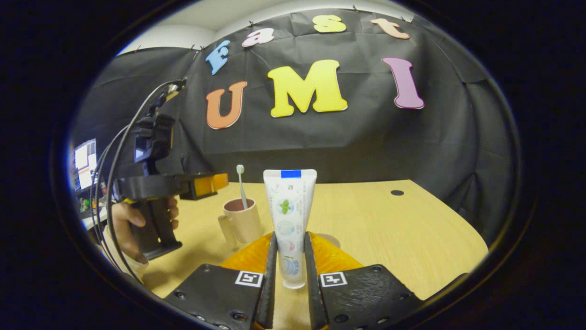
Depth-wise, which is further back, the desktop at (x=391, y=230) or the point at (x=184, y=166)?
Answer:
point at (x=184, y=166)
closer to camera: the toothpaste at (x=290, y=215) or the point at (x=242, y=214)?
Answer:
toothpaste at (x=290, y=215)
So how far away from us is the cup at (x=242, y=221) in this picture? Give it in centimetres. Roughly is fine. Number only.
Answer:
28
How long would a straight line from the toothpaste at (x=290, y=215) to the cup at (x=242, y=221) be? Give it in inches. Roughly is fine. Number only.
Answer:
8
